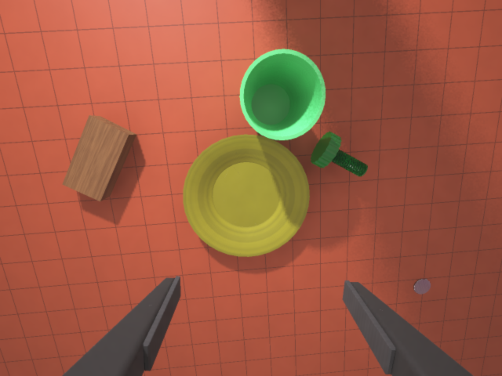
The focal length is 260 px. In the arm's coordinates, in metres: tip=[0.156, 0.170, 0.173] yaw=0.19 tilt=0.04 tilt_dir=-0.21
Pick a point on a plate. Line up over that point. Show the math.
Plate: pixel (245, 195)
Going straight down, the gripper lands at: (247, 191)
Offset right in the picture ≈ -0.001 m
Offset up in the picture ≈ -0.005 m
Picture right, in the arm's axes = (cos(yaw), sin(yaw)) = (cos(0.19), sin(0.19)) = (0.982, 0.189)
Picture up, in the arm's axes = (-sin(yaw), cos(yaw)) = (-0.189, 0.982)
Move = offset right × picture right + offset up × picture up = -0.001 × (0.982, 0.189) + (-0.005) × (-0.189, 0.982) = (0.000, -0.005) m
Target = tip + move = (0.156, 0.170) + (0.000, -0.005) = (0.156, 0.165) m
Distance to move = √(0.000² + (-0.005)²) = 0.005 m
Lined up before moving (within 0.02 m)? 0.005 < 0.02, so yes
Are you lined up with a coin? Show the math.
Coin: pixel (422, 286)
Going straight down, the gripper lands at: (247, 191)
Offset right in the picture ≈ 0.241 m
Offset up in the picture ≈ -0.126 m
Picture right, in the arm's axes = (cos(yaw), sin(yaw)) = (cos(0.19), sin(0.19)) = (0.982, 0.189)
Picture up, in the arm's axes = (-sin(yaw), cos(yaw)) = (-0.189, 0.982)
Move = offset right × picture right + offset up × picture up = 0.241 × (0.982, 0.189) + (-0.126) × (-0.189, 0.982) = (0.260, -0.078) m
Target = tip + move = (0.156, 0.170) + (0.260, -0.078) = (0.416, 0.092) m
Distance to move = √(0.260² + (-0.078)²) = 0.271 m
Lined up (within 0.02 m)? 0.271 ≥ 0.02, so no
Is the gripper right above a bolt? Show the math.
Bolt: pixel (329, 150)
Going straight down, the gripper lands at: (247, 191)
Offset right in the picture ≈ 0.081 m
Offset up in the picture ≈ 0.053 m
Picture right, in the arm's axes = (cos(yaw), sin(yaw)) = (cos(0.19), sin(0.19)) = (0.982, 0.189)
Picture up, in the arm's axes = (-sin(yaw), cos(yaw)) = (-0.189, 0.982)
Move = offset right × picture right + offset up × picture up = 0.081 × (0.982, 0.189) + 0.053 × (-0.189, 0.982) = (0.070, 0.067) m
Target = tip + move = (0.156, 0.170) + (0.070, 0.067) = (0.226, 0.237) m
Distance to move = √(0.070² + 0.067²) = 0.097 m
Lined up (within 0.02 m)? 0.097 ≥ 0.02, so no
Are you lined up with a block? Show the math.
Block: pixel (99, 157)
Going straight down, the gripper lands at: (247, 191)
Offset right in the picture ≈ -0.155 m
Offset up in the picture ≈ 0.036 m
Picture right, in the arm's axes = (cos(yaw), sin(yaw)) = (cos(0.19), sin(0.19)) = (0.982, 0.189)
Picture up, in the arm's axes = (-sin(yaw), cos(yaw)) = (-0.189, 0.982)
Move = offset right × picture right + offset up × picture up = -0.155 × (0.982, 0.189) + 0.036 × (-0.189, 0.982) = (-0.159, 0.006) m
Target = tip + move = (0.156, 0.170) + (-0.159, 0.006) = (-0.003, 0.176) m
Distance to move = √((-0.159)² + 0.006²) = 0.159 m
Lined up (within 0.02 m)? 0.159 ≥ 0.02, so no
